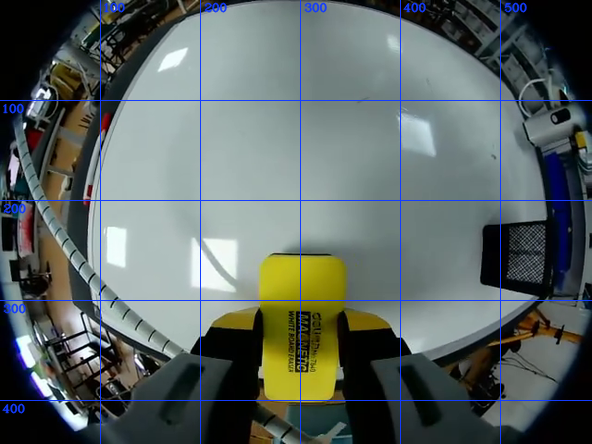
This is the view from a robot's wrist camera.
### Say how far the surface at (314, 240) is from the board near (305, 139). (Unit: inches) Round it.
I get 3 inches.

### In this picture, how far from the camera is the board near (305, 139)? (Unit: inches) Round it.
The depth is 6 inches.

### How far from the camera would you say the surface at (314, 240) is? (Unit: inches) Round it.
Close to 6 inches.

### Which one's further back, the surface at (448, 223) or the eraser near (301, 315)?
The more distant is the surface at (448, 223).

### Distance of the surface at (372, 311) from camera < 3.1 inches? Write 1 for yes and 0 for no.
0

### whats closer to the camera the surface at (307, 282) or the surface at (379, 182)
That's the surface at (307, 282).

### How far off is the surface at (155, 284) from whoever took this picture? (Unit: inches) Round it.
Looks like 6 inches.

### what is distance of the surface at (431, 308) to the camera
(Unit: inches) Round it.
The camera is 6 inches from the surface at (431, 308).

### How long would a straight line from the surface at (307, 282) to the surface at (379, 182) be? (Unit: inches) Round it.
~4 inches

